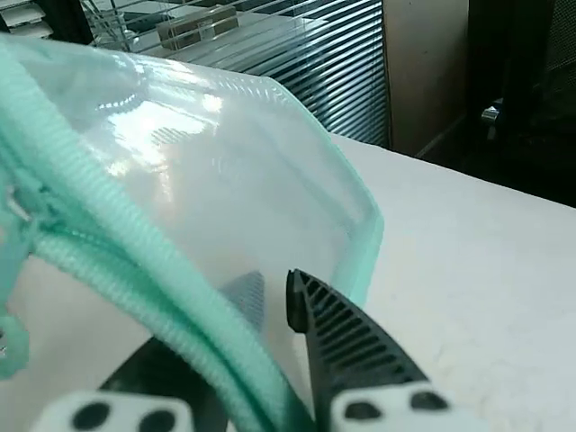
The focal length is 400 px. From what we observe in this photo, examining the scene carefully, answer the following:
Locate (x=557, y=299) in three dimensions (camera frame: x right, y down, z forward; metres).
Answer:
(0.223, 0.071, 0.347)

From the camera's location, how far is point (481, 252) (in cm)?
39.5

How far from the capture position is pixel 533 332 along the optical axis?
32.6cm

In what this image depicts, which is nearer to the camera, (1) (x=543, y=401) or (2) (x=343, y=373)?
(2) (x=343, y=373)

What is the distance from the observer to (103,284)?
0.290ft

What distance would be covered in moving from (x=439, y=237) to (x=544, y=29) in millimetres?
524

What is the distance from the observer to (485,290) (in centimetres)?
36.1

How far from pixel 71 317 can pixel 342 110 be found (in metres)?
1.01

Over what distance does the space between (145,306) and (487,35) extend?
5.714 feet

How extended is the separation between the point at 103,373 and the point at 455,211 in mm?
372

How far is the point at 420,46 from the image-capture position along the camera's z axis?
136.4cm

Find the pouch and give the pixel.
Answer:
[226,172]

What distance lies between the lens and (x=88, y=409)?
0.242 ft

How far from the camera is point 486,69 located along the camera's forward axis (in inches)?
62.72

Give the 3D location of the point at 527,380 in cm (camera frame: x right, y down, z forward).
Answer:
(17.1, 12.1, 29.9)

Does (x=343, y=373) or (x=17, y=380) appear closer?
(x=343, y=373)

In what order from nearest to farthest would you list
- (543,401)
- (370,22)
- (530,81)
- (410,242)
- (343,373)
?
(343,373) < (543,401) < (410,242) < (530,81) < (370,22)

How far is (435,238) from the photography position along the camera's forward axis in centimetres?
41.4
